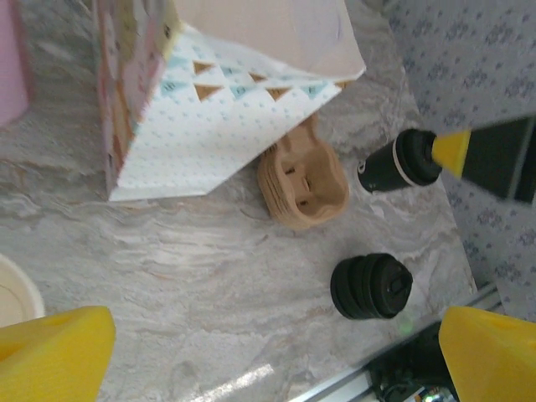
**Question:** After a horizontal flip (left swapped with right), which half of the image would the pink cup seen at (15, 75) be in, right or left?
A) right
B) left
**Answer:** A)

**Question:** Between the pink cup seen at (15, 75) and the image centre, which has the larger pixel x-coordinate, the object or the centre?
A) the object
B) the centre
**Answer:** B)

